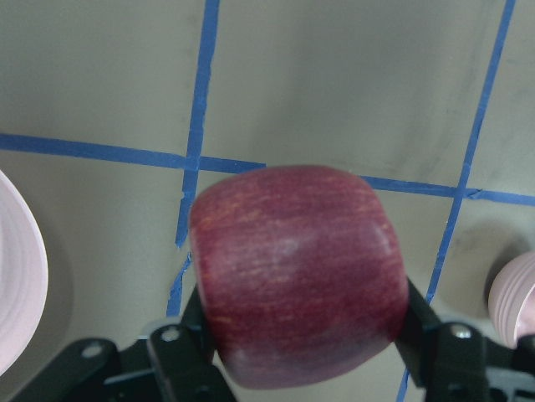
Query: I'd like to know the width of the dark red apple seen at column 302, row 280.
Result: About 65mm across.
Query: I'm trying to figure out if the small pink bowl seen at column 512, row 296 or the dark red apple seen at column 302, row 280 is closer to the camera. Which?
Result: It looks like the dark red apple is nearer.
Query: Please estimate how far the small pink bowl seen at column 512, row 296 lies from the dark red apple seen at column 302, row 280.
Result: 352mm or so.
